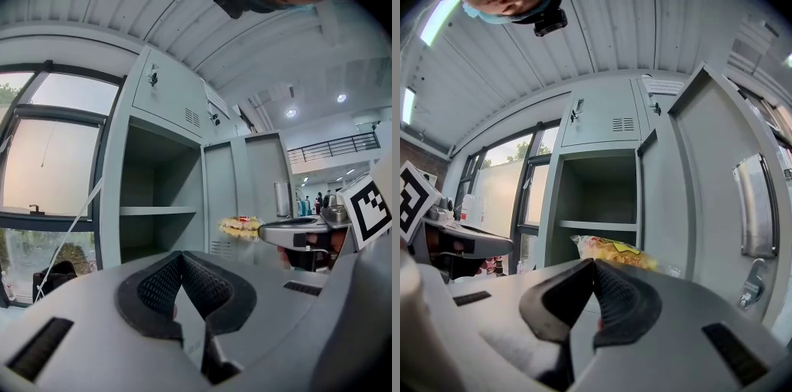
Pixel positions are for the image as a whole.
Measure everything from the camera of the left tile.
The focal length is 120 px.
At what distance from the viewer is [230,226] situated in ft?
0.671

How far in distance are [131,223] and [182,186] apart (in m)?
0.342

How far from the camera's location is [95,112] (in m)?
0.605

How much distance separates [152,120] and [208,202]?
0.282 metres

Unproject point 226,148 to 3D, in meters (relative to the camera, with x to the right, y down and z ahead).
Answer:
(0.100, -0.147, 0.350)

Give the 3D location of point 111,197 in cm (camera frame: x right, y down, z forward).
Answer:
(-14.8, 0.2, 17.1)

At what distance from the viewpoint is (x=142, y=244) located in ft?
1.866

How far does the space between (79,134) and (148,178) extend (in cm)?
67.1

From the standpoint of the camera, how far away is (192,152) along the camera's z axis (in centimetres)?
43.4

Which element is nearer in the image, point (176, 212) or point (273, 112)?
point (176, 212)

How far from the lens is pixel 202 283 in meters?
0.075

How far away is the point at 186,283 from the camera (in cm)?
9.0

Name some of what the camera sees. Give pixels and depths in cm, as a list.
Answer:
- packet (241, 227): 19.5 cm

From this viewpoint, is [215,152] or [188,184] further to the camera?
[188,184]

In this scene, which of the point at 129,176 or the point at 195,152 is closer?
the point at 195,152

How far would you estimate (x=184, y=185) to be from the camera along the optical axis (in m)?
0.461

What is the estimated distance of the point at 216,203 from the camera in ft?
1.158
